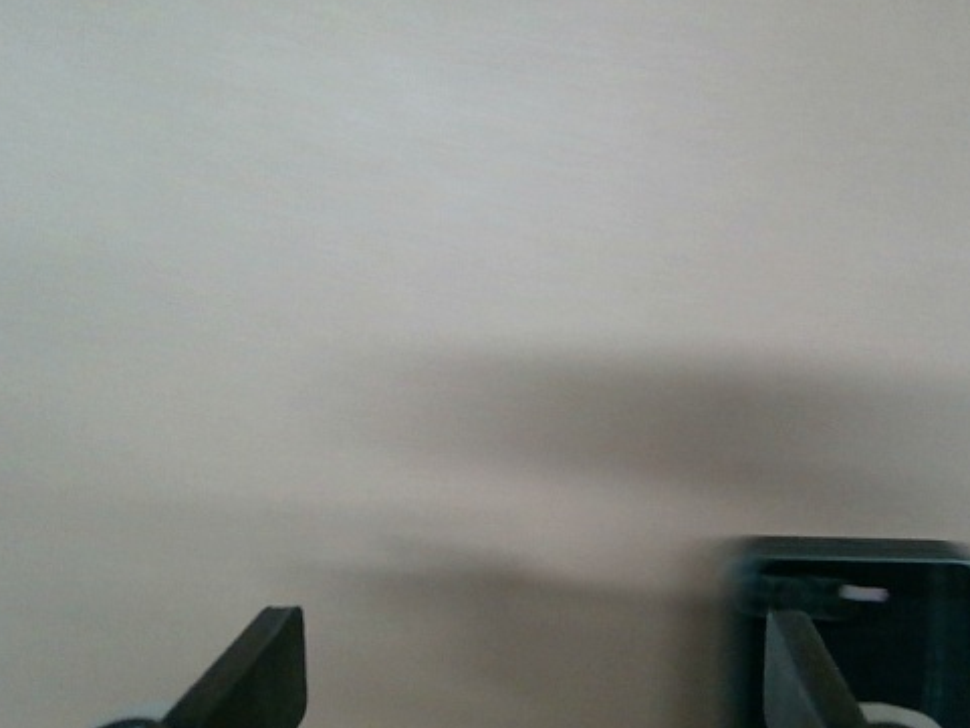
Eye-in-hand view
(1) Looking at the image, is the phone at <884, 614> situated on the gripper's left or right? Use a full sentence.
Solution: With respect to the fingers, the phone at <884, 614> is located on the right.
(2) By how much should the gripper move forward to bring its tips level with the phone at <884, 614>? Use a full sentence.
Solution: Only counting the approach direction, the phone at <884, 614> is forward of the fingertip plane by 38 mm.
